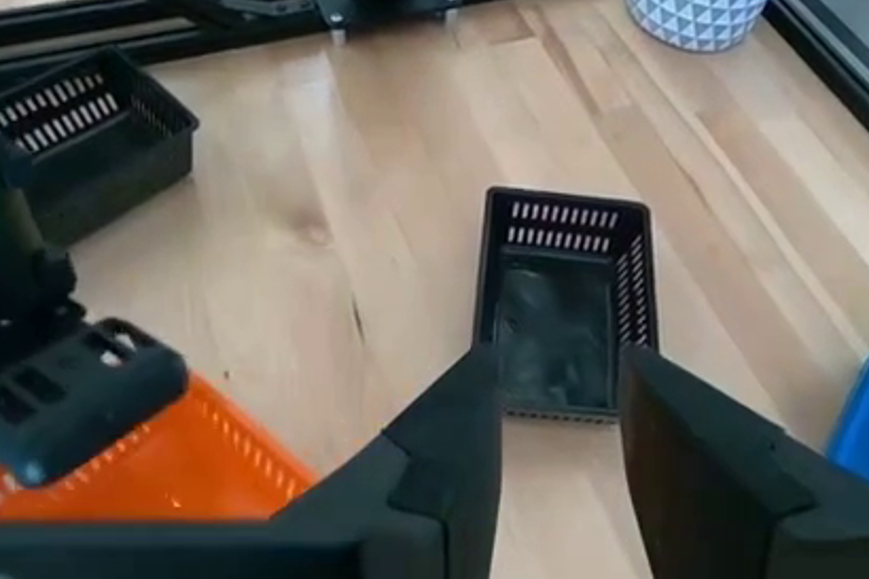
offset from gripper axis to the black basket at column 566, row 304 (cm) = right: 3.6, down: 14.1
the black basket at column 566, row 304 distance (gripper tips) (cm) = 37.6
